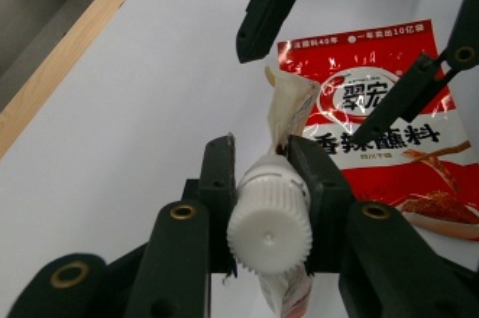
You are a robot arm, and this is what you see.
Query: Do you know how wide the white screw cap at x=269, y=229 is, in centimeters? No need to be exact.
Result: 2 centimeters
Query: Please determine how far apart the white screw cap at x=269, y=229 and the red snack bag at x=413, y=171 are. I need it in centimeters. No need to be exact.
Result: 23 centimeters
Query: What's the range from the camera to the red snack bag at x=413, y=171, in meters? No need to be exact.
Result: 0.26 meters
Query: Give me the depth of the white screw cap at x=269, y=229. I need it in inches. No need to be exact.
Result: 3 inches
